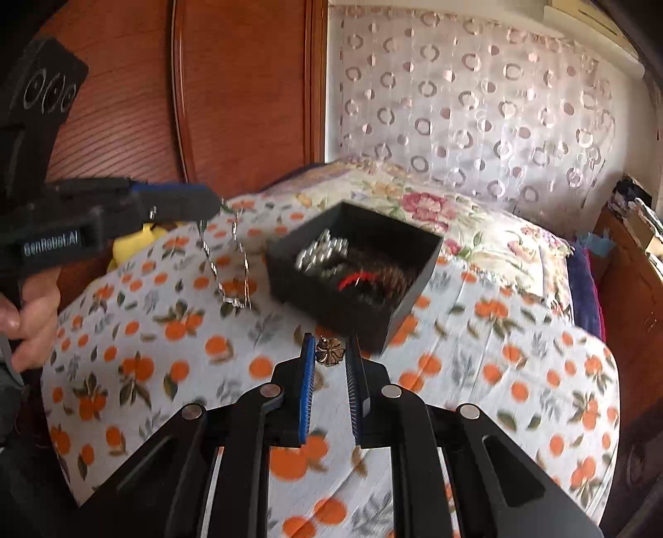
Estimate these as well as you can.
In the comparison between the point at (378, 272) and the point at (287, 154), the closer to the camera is the point at (378, 272).
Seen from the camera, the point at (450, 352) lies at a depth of twenty centimetres.
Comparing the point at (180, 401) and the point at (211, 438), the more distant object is the point at (180, 401).
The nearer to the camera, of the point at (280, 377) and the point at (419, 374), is the point at (280, 377).
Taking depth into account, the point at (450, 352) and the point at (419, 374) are four centimetres apart.
